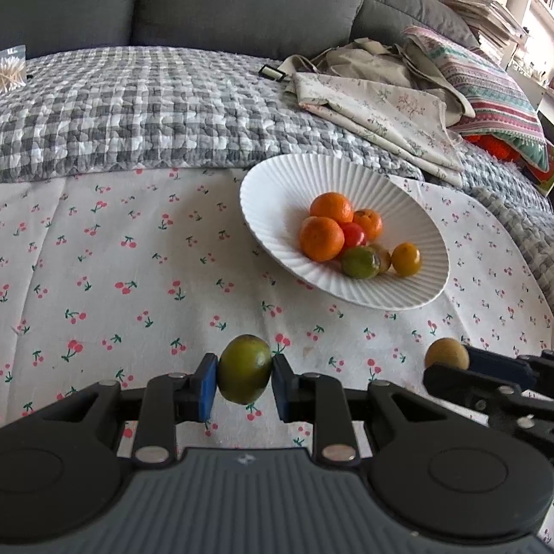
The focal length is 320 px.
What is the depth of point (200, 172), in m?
0.342
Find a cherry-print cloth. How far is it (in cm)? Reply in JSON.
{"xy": [41, 291], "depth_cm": 22.3}
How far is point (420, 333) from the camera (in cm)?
25.4
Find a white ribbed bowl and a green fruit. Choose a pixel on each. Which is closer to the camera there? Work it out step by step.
White ribbed bowl: at (278, 191), depth ≈ 30.8 cm
Green fruit: at (243, 372), depth ≈ 13.3 cm
Comparison: 13.3 < 30.8
Closer: green fruit
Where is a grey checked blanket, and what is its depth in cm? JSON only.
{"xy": [141, 106], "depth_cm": 32.2}
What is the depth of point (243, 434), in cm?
18.5
